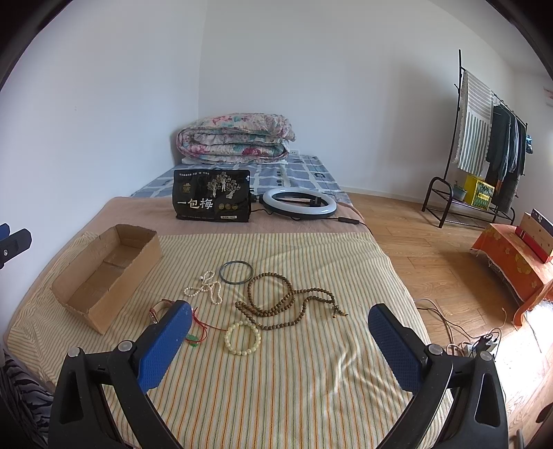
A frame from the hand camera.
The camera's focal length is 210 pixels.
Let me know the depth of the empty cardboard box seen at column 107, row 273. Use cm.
about 37cm
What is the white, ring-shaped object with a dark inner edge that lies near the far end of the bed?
It appears to be a ring light.
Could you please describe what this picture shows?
The picture shows a bright room with a bed on which beaded jewellery, an open box, a black bag and a white ring have been laid out, with black and blue gripper fingers in the foreground and a clothes rack on the right.
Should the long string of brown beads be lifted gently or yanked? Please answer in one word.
Gently
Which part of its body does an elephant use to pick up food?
An elephant uses its trunk to pick up food.
